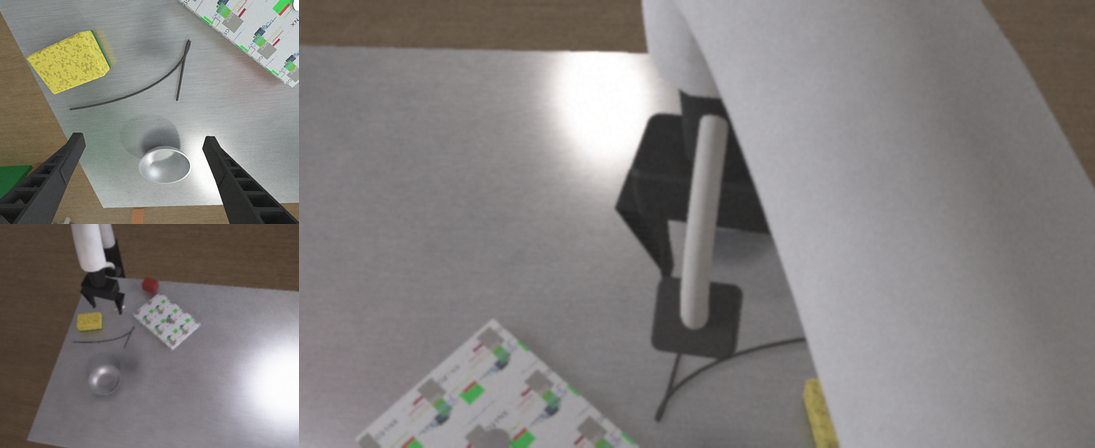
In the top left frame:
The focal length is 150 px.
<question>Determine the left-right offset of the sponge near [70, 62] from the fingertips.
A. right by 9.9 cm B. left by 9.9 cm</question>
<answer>B</answer>
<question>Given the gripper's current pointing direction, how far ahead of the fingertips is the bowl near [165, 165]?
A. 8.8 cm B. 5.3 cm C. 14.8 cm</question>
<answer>C</answer>
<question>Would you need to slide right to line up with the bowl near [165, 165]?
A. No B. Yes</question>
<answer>B</answer>
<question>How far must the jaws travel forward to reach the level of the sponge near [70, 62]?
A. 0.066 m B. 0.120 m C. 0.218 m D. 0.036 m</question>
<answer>B</answer>
